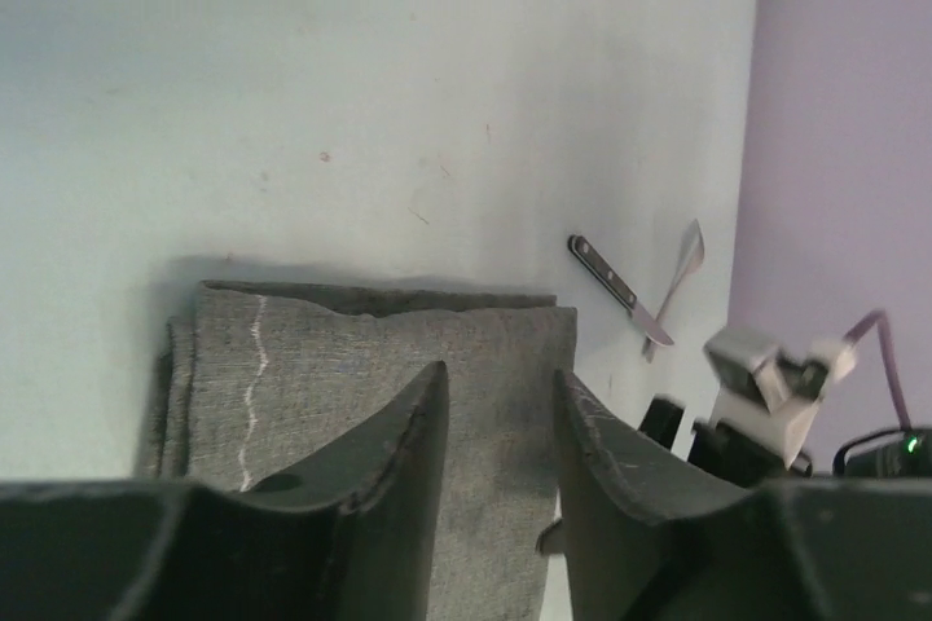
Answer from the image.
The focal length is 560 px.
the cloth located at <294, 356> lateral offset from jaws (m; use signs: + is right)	-0.084
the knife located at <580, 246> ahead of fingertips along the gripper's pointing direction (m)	0.195
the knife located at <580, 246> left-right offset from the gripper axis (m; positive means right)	0.054
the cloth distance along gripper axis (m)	0.049
